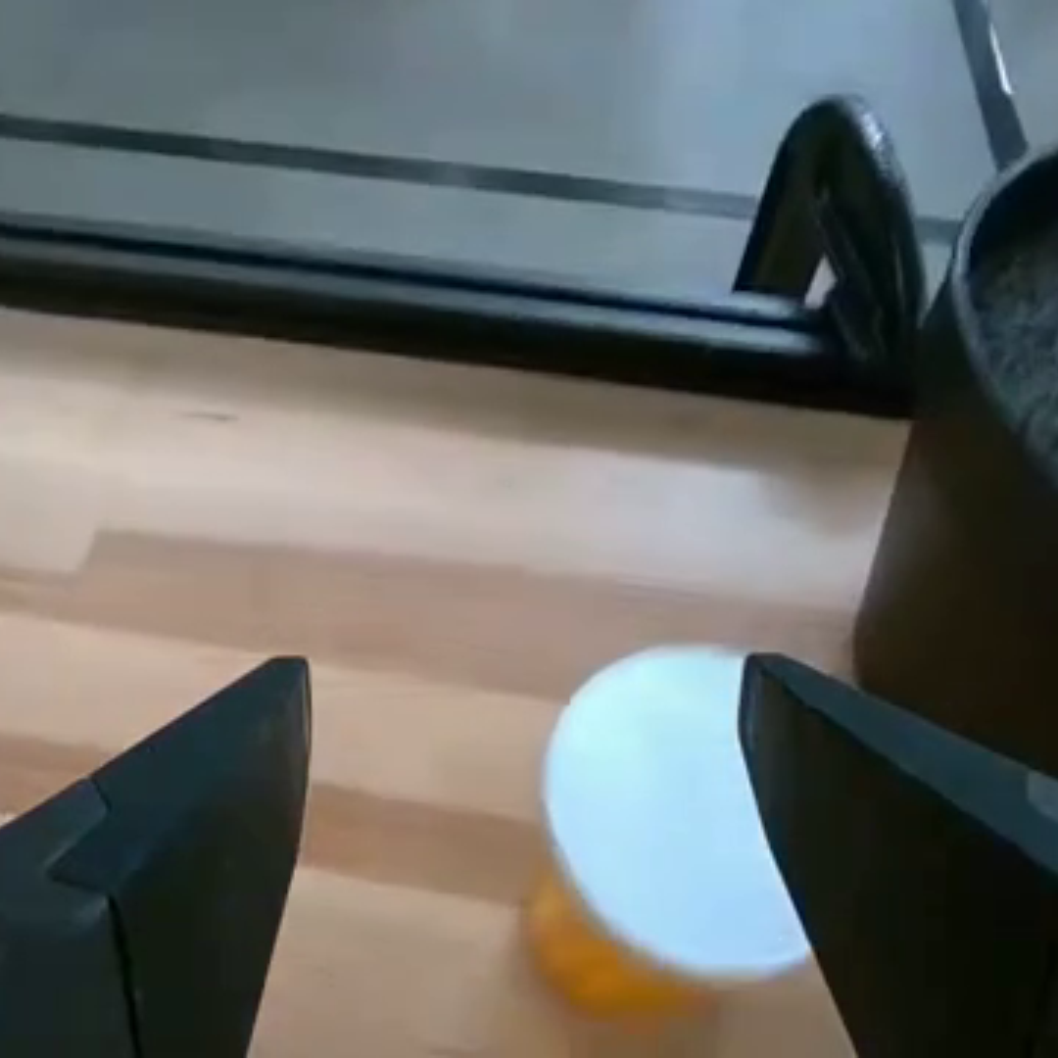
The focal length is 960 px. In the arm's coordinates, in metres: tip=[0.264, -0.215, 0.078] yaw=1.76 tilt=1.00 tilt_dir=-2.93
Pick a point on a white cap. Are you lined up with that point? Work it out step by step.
White cap: pixel (653, 824)
Going straight down, the gripper lands at: (533, 776)
Offset right in the image ≈ 0.015 m
Offset up in the image ≈ -0.006 m
Image right, in the arm's axes = (cos(yaw), sin(yaw)) = (cos(1.76), sin(1.76)) = (-0.188, 0.982)
Image up, in the arm's axes = (-sin(yaw), cos(yaw)) = (-0.982, -0.188)
Move = offset right × image right + offset up × image up = 0.015 × (-0.188, 0.982) + (-0.006) × (-0.982, -0.188) = (0.003, 0.016) m
New position = tip + move = (0.264, -0.215) + (0.003, 0.016) = (0.267, -0.199) m
Length of the move = √(0.003² + 0.016²) = 0.016 m
Lined up (within 0.02 m)? 0.016 < 0.02, so yes
